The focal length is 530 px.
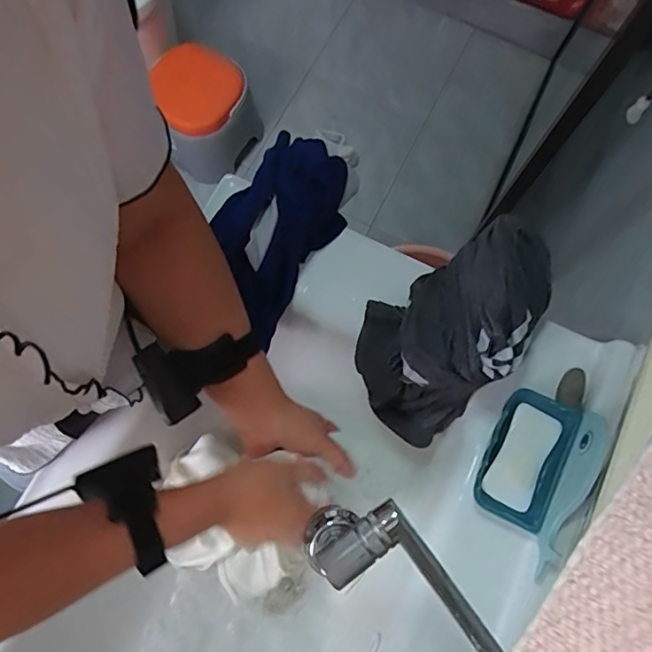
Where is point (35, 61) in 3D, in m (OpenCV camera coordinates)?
(-0.123, -0.112, 0.223)

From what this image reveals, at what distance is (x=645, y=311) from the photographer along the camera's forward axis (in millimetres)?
1048

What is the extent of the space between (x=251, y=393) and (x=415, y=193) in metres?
1.216

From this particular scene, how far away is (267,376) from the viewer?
1.623 feet

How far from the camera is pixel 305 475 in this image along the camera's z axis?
20.14 inches

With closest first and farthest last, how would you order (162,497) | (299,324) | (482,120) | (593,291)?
(162,497) < (299,324) < (593,291) < (482,120)

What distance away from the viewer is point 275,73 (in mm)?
1560

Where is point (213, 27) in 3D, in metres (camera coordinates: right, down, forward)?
(-0.351, -0.937, 1.651)

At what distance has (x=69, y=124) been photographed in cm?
25.5

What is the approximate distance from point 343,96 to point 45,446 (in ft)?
4.308

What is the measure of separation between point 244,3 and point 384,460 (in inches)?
62.05

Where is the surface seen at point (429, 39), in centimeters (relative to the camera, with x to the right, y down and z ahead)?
(31.0, -86.0, 158.2)

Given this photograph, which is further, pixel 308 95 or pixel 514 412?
pixel 308 95

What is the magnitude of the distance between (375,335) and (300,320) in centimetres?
9.5

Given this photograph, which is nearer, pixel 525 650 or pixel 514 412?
pixel 525 650

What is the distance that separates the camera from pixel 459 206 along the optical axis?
1.510 m

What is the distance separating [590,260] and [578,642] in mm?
1176

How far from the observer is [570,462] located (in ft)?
1.707

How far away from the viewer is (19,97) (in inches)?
8.81

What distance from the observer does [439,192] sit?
153.9 centimetres

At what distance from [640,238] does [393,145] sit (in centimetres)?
68.9

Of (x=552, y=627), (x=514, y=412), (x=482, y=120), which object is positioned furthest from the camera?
(x=482, y=120)

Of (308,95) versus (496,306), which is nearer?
(496,306)
